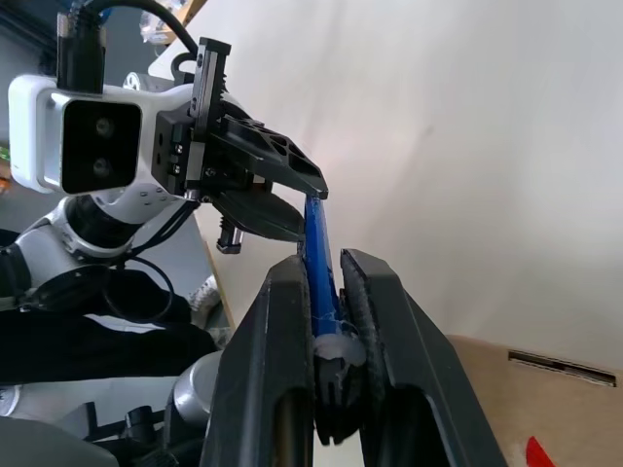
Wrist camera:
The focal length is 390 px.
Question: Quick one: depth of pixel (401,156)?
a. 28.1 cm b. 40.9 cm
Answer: a

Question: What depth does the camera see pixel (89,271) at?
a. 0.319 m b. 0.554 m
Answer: a

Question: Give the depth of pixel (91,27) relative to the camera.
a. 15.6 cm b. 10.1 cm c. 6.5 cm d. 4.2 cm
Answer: a

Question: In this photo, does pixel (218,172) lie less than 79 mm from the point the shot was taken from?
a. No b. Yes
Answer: a

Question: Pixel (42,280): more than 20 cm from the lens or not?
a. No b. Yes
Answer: b

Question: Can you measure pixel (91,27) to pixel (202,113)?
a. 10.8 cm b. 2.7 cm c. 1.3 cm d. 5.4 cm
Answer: d

